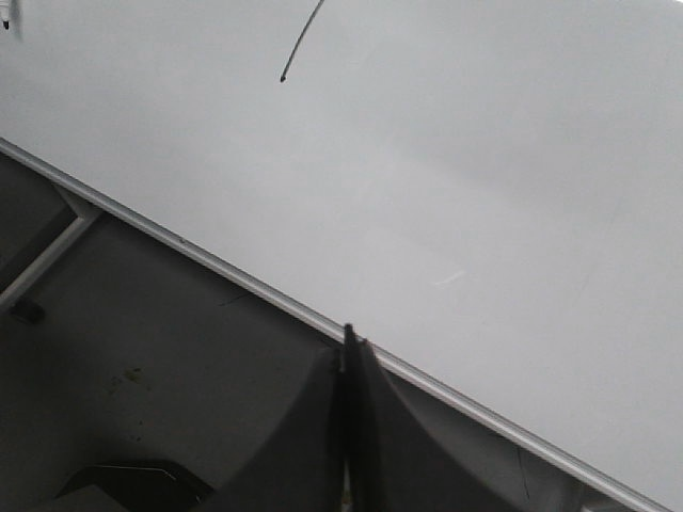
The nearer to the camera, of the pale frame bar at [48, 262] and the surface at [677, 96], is the surface at [677, 96].
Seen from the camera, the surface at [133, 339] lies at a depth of 125 centimeters.
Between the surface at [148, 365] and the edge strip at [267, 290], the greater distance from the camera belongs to the surface at [148, 365].
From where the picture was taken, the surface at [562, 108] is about 35 centimeters away.
